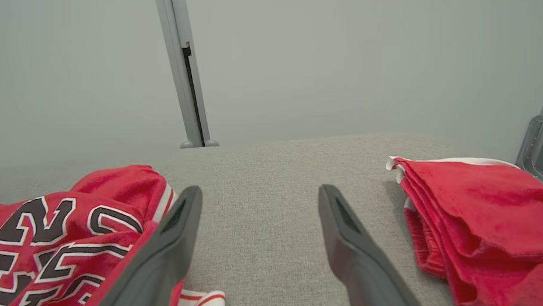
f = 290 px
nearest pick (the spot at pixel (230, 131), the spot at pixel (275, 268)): the spot at pixel (275, 268)
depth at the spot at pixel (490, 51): 80 centimeters
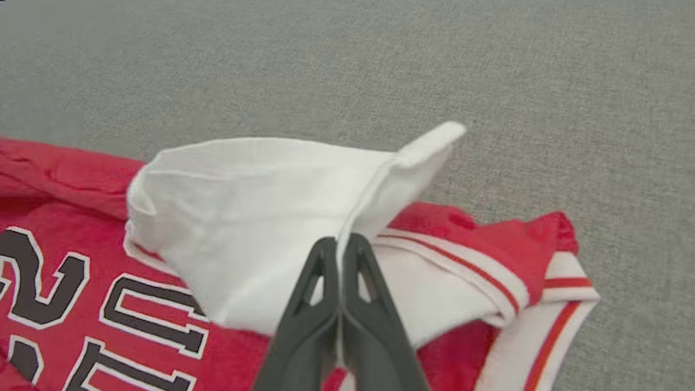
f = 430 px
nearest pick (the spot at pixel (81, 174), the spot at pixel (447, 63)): the spot at pixel (81, 174)
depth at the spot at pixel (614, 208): 18 centimeters
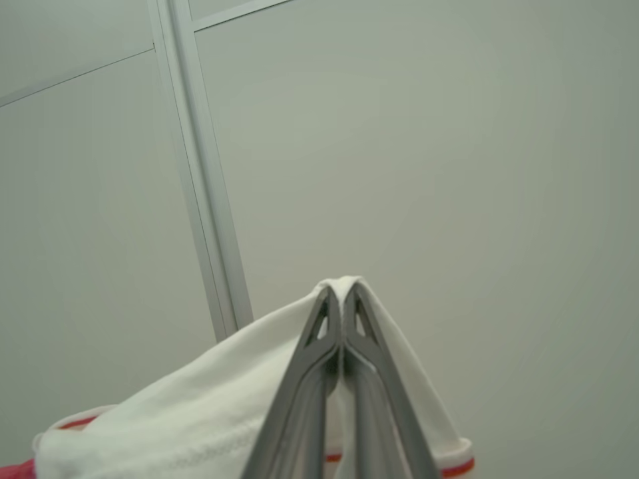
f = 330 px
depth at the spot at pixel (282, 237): 46 centimeters
